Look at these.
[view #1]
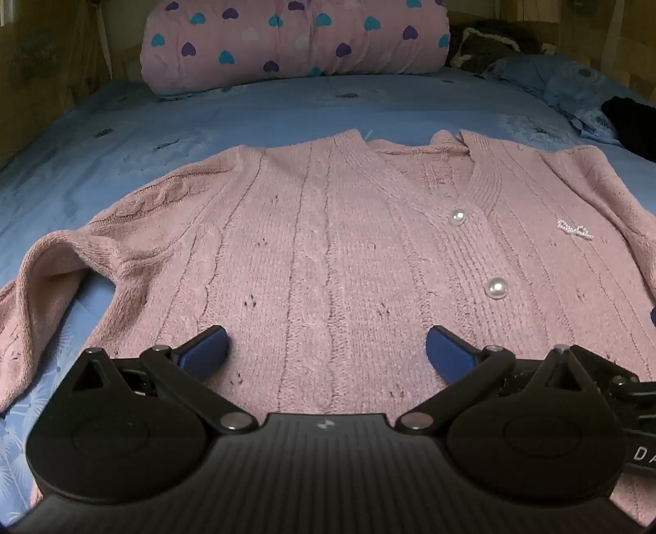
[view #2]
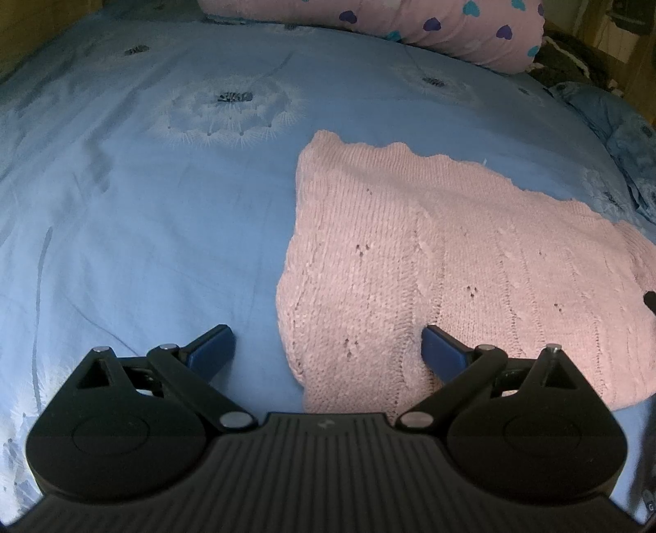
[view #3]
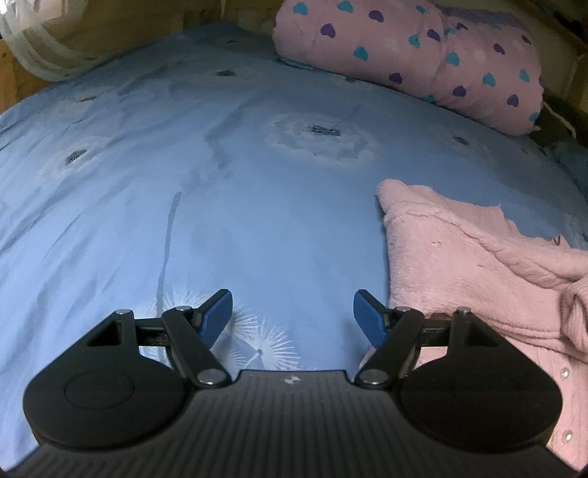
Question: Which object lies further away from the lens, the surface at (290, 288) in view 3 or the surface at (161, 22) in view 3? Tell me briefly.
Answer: It would be the surface at (161, 22) in view 3.

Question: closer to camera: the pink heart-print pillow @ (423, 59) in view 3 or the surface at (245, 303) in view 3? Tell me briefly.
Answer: That would be the surface at (245, 303) in view 3.

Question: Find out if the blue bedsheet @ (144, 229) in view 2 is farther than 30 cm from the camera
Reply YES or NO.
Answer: NO

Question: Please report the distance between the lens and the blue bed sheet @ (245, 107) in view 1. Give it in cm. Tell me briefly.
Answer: Estimated at 52.2 cm.

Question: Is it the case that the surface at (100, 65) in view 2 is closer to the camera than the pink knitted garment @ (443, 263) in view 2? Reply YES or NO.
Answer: NO

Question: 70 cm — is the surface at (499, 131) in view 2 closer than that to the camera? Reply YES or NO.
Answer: YES

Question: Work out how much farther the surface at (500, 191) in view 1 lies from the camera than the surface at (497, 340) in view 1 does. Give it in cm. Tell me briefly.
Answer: It's 10.5 cm deeper.

